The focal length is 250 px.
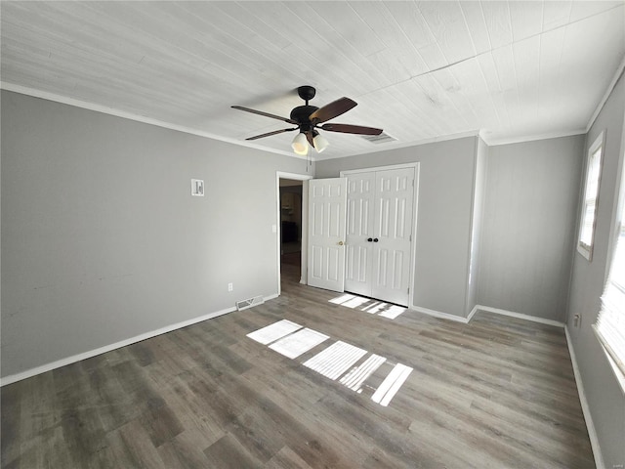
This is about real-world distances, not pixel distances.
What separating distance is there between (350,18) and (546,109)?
243 cm

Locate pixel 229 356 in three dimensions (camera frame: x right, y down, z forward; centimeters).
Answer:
(-86, 127, 260)

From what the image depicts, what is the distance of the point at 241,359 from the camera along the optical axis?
2543mm

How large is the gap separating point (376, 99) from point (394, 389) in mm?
2560

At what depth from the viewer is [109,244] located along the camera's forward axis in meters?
2.62

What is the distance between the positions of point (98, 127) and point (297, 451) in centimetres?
333

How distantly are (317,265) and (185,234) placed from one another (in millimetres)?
2501

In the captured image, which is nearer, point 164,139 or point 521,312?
point 164,139

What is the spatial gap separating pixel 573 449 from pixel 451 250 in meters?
2.19

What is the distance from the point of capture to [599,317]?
5.60 feet

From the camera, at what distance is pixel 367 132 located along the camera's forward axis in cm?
213

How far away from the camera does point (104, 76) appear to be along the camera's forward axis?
196 cm

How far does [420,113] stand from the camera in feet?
8.59

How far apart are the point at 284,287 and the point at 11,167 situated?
381 centimetres

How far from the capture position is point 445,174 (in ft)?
11.2

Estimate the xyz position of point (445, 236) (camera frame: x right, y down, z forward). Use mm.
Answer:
(1858, 34, 3471)

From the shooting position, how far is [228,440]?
164 centimetres

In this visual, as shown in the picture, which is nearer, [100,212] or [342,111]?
[342,111]

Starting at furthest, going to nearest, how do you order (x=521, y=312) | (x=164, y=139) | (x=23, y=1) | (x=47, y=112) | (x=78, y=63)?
(x=521, y=312)
(x=164, y=139)
(x=47, y=112)
(x=78, y=63)
(x=23, y=1)

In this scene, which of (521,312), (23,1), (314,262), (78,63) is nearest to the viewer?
(23,1)

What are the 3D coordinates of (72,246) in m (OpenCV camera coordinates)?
(-2.31, 0.12, 2.40)

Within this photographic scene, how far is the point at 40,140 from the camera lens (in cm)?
221

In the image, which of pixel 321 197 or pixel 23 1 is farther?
pixel 321 197
